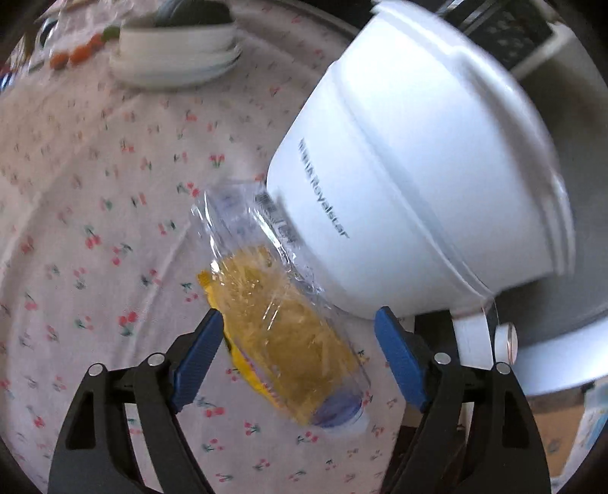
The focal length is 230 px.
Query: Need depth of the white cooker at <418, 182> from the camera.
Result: 0.081 m
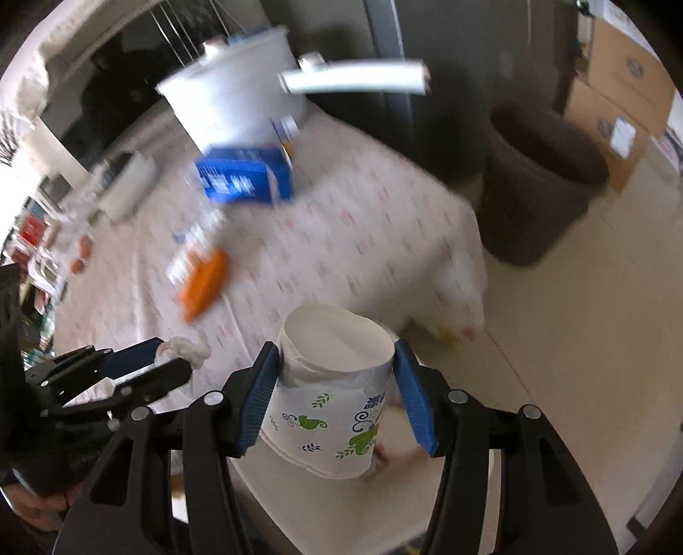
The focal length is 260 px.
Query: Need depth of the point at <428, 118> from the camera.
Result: 0.390 m
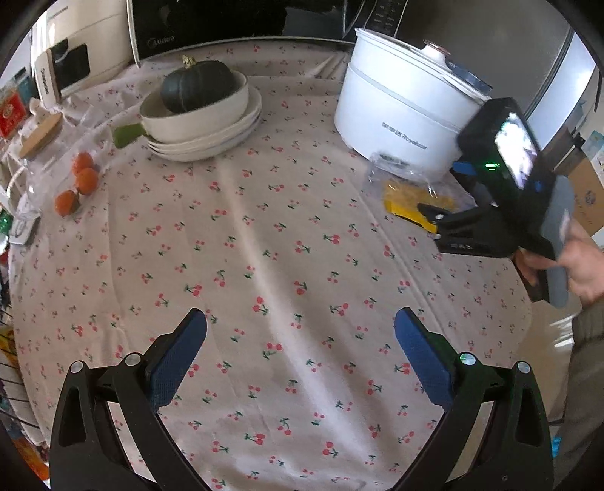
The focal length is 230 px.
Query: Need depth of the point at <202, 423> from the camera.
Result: 0.145 m
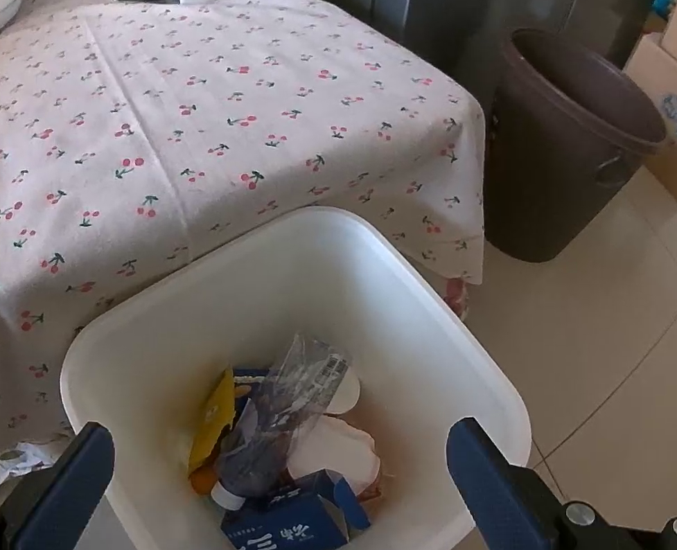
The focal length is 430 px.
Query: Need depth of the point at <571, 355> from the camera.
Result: 0.565 m
